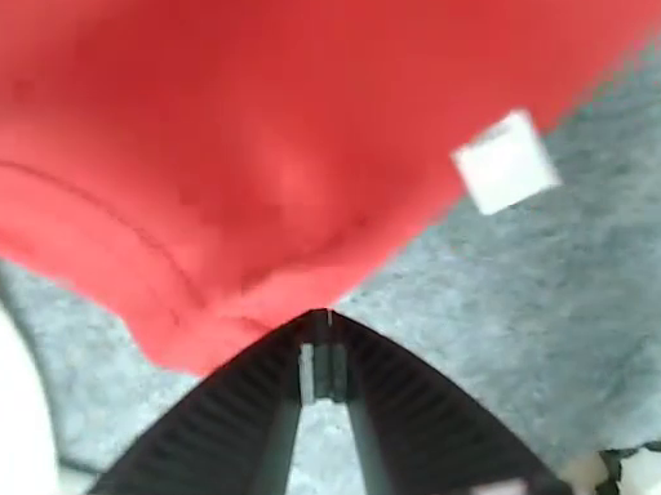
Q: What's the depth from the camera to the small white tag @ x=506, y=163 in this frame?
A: ~13.7 centimeters
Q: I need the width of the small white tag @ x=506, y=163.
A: ~2.0 centimeters
